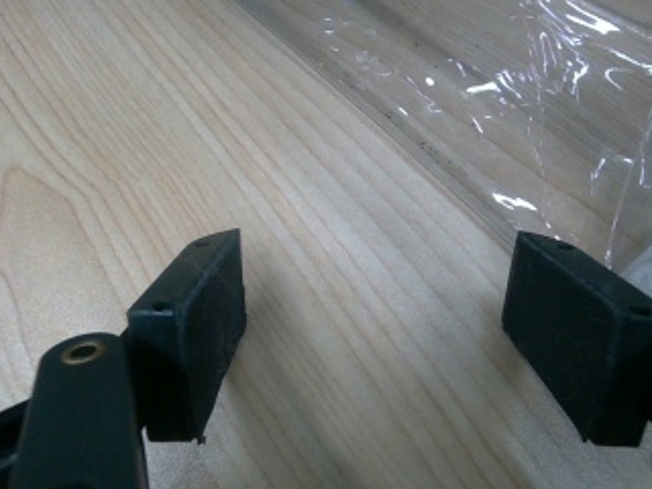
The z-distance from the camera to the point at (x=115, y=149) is 5.2 inches.
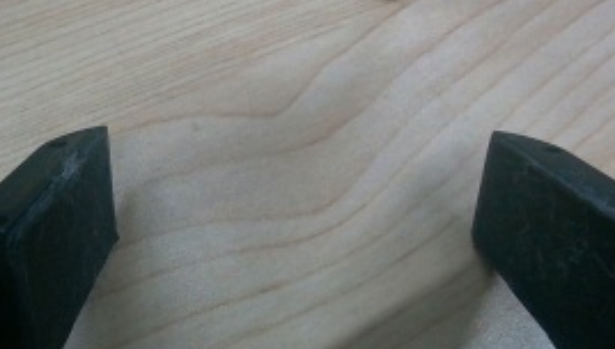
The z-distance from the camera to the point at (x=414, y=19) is 5.2 inches.
